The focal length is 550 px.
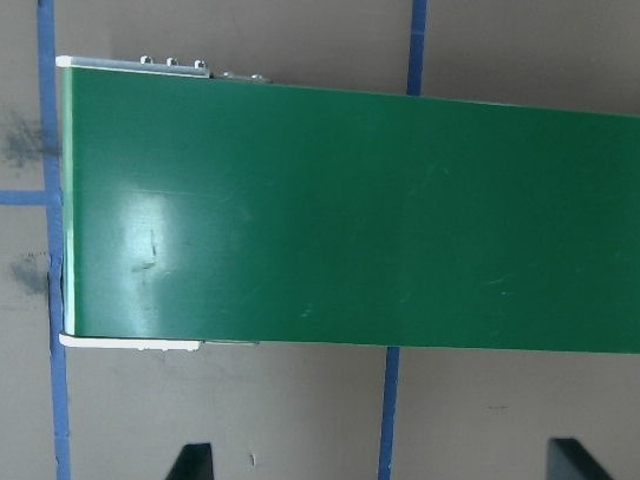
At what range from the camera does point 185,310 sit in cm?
32.0

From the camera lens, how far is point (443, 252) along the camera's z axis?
0.326 m

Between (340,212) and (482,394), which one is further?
(482,394)

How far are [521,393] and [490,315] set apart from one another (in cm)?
12.7

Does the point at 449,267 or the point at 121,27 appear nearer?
the point at 449,267

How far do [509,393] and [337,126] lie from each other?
0.838 feet

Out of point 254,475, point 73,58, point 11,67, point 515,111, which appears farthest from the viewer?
point 254,475

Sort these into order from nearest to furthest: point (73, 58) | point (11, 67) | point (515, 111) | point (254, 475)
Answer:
point (73, 58), point (515, 111), point (11, 67), point (254, 475)

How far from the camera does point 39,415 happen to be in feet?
1.297

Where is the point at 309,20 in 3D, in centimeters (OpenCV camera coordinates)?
(-0.7, -14.7, 36.8)

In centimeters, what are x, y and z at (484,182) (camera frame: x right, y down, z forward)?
(9.8, -3.4, 32.2)

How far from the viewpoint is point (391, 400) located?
1.360ft

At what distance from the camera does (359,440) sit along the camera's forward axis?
41.7 cm

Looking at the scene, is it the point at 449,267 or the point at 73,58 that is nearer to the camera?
the point at 73,58

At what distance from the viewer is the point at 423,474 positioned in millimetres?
426

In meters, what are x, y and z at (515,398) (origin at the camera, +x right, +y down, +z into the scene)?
(0.153, 0.124, 0.422)

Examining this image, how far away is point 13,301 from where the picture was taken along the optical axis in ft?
1.251

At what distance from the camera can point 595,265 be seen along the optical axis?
1.098ft

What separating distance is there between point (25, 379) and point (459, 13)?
0.397m

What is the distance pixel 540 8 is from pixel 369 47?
4.86 inches

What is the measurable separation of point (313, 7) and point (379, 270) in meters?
0.182

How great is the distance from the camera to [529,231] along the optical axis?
328mm

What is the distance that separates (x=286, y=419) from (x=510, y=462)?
185 mm
